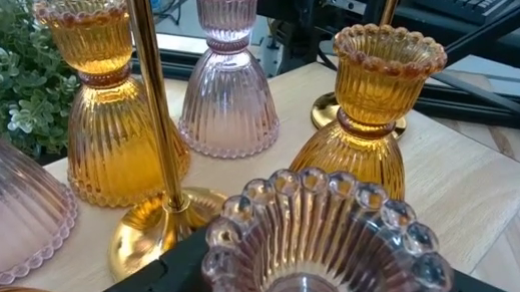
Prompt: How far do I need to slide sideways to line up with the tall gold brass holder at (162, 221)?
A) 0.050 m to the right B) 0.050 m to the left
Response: B)

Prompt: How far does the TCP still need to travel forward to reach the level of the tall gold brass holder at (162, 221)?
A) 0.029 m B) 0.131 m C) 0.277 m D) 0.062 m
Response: A)

